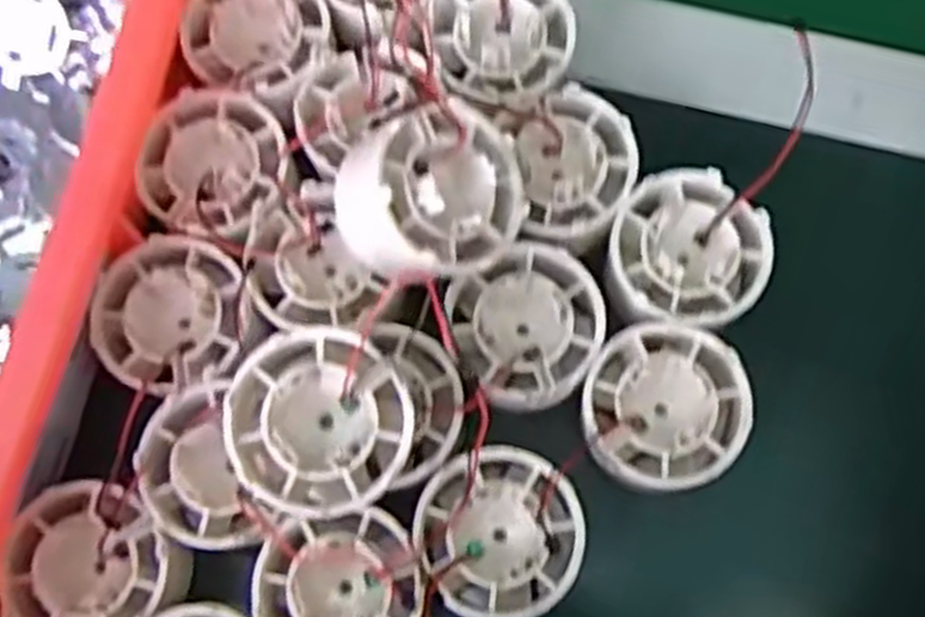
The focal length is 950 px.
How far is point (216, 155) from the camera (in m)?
0.315
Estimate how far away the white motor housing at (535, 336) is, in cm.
31.3
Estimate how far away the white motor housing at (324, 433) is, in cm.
27.0
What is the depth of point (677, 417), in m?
0.299
